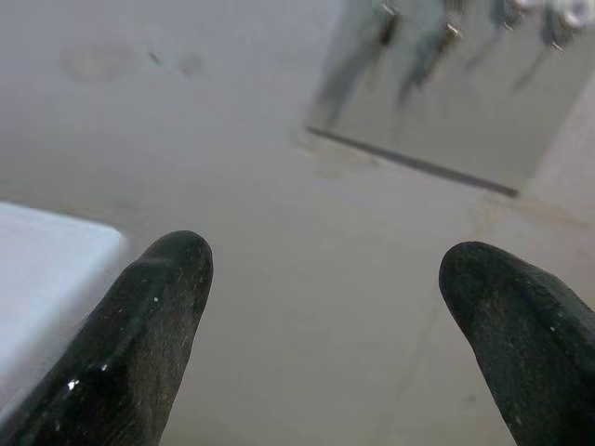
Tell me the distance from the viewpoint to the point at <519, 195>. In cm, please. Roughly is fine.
Roughly 49 cm.
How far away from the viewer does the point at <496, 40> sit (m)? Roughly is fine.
Approximately 0.41 m.
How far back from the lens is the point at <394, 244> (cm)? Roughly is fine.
Roughly 51 cm from the viewpoint.
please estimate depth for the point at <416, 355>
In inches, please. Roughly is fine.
Its depth is about 23 in.
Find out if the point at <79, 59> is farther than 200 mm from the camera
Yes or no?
yes
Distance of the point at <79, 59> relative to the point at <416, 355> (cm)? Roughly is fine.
Just about 61 cm.
